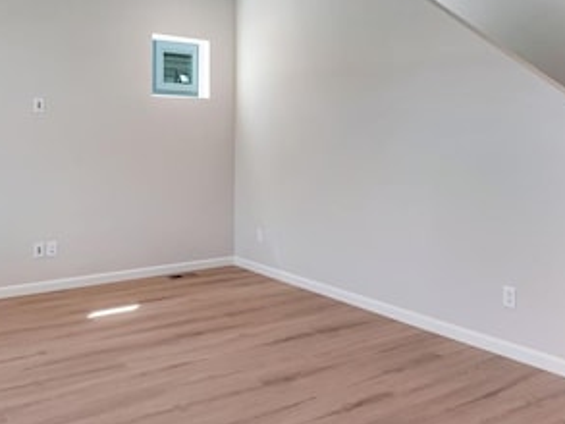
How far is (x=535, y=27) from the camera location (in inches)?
161

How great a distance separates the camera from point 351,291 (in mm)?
4351

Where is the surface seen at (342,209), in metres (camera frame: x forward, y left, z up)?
(4.37, -0.46, 0.04)

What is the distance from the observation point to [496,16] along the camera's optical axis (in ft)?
14.4

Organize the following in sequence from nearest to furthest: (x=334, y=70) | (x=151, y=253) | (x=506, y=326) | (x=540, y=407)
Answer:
(x=540, y=407) → (x=506, y=326) → (x=334, y=70) → (x=151, y=253)

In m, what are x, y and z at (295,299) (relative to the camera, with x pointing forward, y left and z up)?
(4.50, -0.11, -0.66)

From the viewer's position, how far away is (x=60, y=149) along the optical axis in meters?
4.56

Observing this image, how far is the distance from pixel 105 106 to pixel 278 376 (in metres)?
2.84

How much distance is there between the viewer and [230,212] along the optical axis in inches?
221

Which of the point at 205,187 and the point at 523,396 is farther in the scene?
the point at 205,187

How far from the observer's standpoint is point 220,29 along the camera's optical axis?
530cm

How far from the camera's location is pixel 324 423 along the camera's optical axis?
261 cm

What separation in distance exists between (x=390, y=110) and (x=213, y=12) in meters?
2.31

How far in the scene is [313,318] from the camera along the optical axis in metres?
4.03

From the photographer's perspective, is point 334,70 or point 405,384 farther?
point 334,70

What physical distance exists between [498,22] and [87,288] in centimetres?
404

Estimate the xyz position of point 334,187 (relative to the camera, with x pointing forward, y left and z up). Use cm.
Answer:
(442, -41, 21)

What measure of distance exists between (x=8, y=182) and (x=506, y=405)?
373 centimetres

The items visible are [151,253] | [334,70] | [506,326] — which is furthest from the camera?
[151,253]

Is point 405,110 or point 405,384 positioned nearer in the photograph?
point 405,384

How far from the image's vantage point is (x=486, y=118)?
3.29 metres

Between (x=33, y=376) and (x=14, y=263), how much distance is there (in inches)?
66.3

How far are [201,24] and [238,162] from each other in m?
1.39
